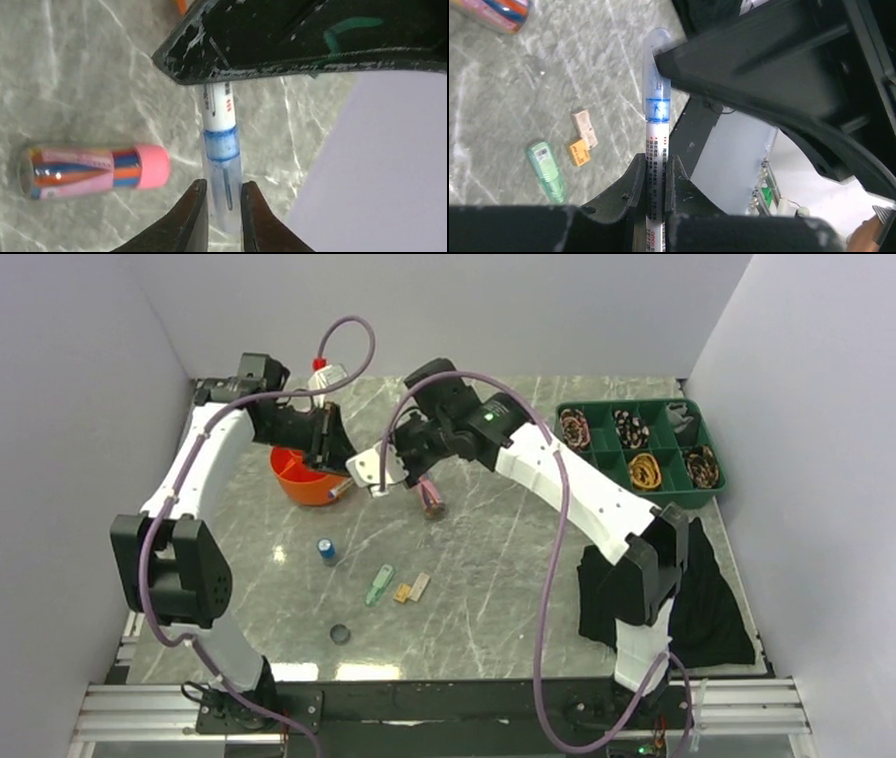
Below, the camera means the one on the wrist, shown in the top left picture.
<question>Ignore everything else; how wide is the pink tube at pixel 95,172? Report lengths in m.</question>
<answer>The breadth of the pink tube at pixel 95,172 is about 0.037 m.</answer>
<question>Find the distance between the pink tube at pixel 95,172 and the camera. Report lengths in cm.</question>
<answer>The pink tube at pixel 95,172 is at a depth of 33.4 cm.</answer>
